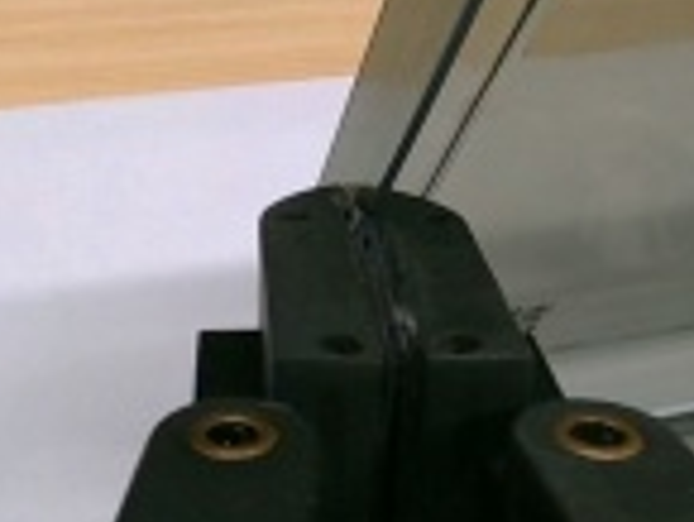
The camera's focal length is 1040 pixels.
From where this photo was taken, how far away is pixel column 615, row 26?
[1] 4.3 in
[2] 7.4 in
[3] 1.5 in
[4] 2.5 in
1
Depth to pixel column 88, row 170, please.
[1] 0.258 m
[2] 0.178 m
1
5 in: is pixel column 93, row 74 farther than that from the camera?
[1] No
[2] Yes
2
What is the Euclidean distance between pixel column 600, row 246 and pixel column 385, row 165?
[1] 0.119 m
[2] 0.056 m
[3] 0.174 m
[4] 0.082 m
2
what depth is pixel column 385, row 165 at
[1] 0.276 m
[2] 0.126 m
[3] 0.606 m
2
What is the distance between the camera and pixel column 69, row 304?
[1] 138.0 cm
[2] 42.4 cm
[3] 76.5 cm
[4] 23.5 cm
4
